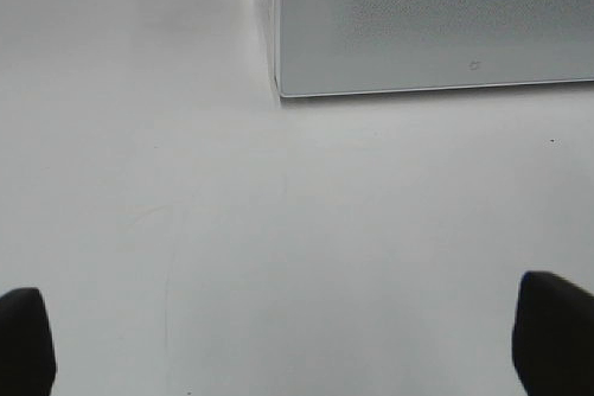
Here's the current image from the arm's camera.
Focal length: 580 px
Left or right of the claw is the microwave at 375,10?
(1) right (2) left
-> 1
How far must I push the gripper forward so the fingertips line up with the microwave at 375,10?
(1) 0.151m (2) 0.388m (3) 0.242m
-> 2
